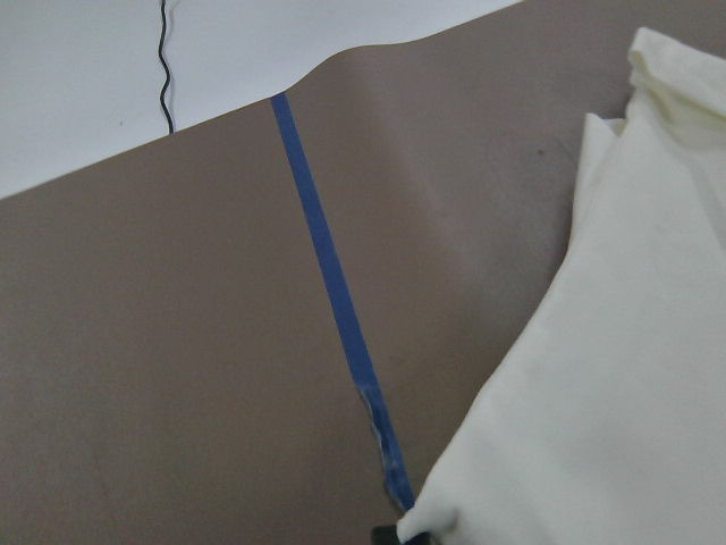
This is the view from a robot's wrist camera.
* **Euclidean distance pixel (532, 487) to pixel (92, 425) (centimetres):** 19.7
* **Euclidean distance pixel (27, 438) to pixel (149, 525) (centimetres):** 8.2
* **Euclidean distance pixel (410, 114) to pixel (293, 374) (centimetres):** 16.4
